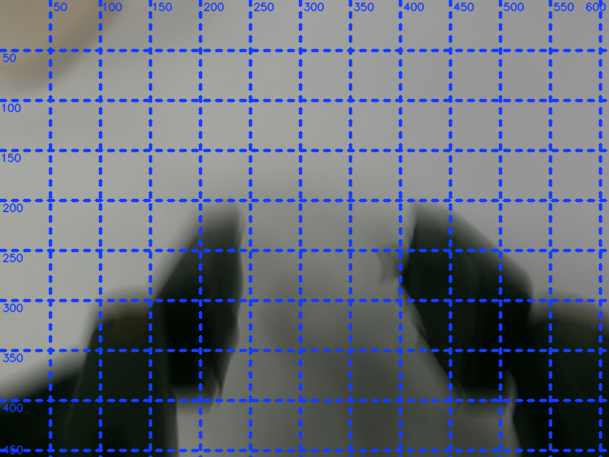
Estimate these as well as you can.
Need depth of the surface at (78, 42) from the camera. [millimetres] 197
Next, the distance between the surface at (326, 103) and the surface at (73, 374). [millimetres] 139
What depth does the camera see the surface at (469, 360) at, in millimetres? 77
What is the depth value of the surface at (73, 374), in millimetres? 66
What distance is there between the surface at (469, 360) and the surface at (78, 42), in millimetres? 218
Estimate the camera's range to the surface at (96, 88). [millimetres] 181
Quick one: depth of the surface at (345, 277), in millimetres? 140
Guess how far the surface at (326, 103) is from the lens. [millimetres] 172
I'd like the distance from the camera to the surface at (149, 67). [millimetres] 186
